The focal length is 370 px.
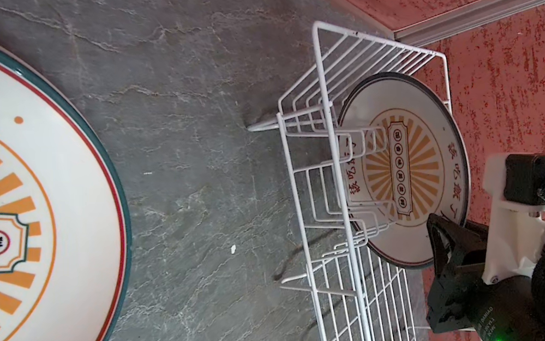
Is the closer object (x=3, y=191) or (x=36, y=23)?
(x=3, y=191)

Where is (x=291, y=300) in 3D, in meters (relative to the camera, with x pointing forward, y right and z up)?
(0.387, 0.022, -0.130)

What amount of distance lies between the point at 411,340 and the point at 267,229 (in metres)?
0.39

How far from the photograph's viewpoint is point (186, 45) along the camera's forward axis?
1.096ft

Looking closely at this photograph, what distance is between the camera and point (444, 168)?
336mm

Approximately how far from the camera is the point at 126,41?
0.30 metres

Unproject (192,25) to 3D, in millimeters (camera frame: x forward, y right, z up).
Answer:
(342, -66, 115)

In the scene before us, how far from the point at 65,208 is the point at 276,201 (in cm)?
19.5

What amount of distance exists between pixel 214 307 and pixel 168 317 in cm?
4.3

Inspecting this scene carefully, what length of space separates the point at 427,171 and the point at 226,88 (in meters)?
0.21

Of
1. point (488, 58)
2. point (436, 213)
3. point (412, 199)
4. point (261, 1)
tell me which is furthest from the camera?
point (488, 58)

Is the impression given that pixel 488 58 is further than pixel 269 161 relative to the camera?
Yes

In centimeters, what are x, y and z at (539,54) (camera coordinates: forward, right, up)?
(58.6, 45.8, 18.6)

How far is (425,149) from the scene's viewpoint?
1.166ft

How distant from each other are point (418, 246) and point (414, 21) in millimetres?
480

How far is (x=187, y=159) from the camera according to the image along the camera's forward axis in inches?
12.54

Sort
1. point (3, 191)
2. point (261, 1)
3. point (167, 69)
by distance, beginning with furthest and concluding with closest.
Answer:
point (261, 1)
point (167, 69)
point (3, 191)

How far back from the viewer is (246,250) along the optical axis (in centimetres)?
35.1

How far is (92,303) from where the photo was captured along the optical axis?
0.770 ft

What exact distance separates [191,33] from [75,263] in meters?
0.20

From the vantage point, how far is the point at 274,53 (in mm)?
416

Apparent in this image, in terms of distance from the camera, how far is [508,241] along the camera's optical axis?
0.775ft

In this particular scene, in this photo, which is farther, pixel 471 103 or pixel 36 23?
pixel 471 103
